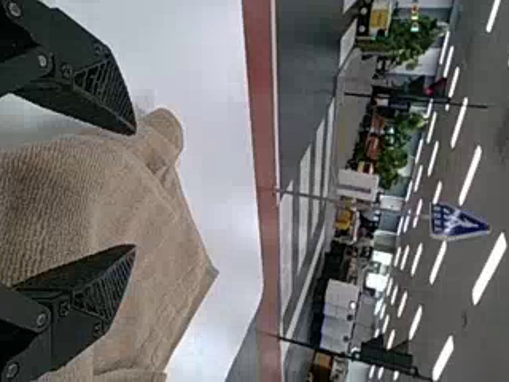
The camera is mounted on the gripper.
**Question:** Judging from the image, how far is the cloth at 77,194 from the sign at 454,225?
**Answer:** about 336 cm

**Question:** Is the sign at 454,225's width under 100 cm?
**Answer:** yes

